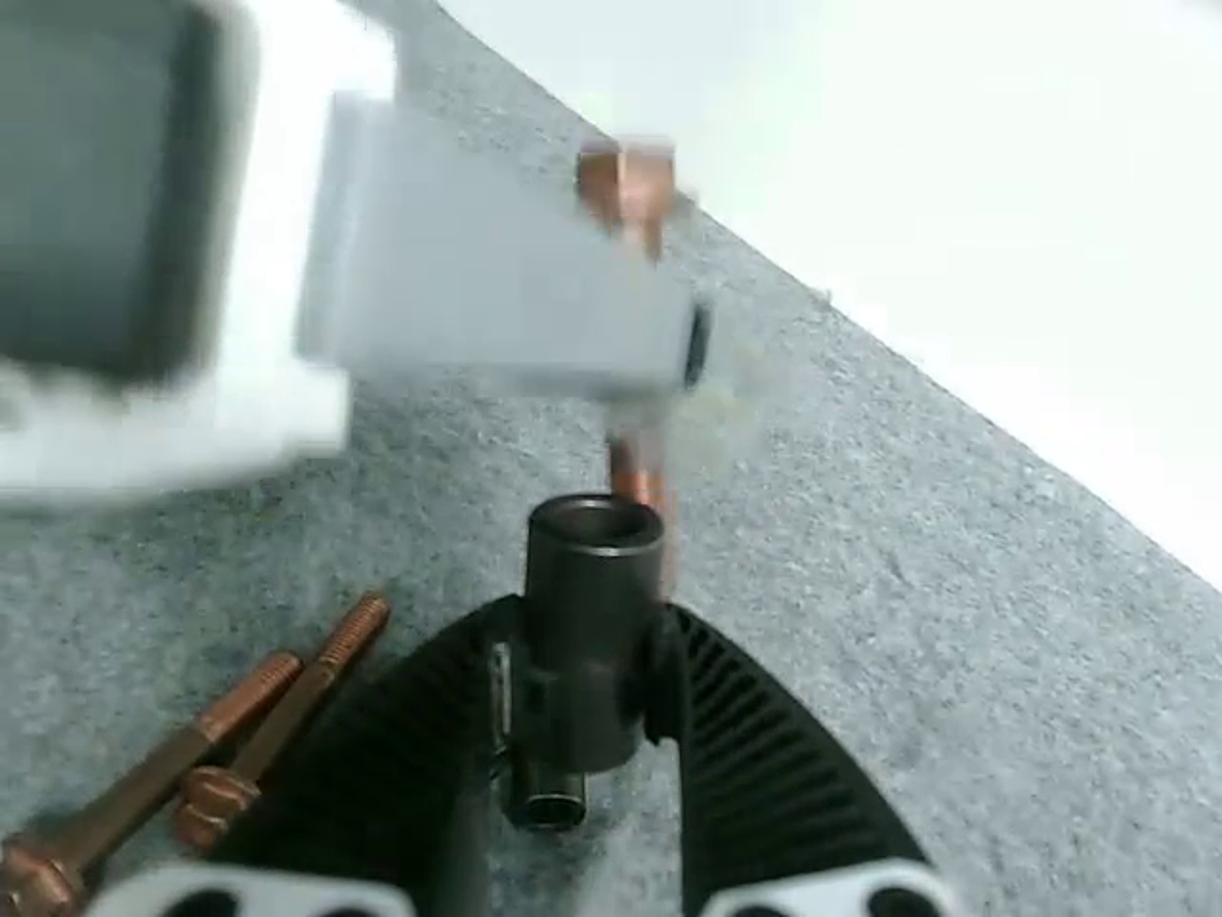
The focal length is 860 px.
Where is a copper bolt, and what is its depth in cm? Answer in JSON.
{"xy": [218, 793], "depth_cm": 17.4}
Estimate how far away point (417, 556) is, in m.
0.252
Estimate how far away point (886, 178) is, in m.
0.463
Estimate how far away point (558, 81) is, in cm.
58.3
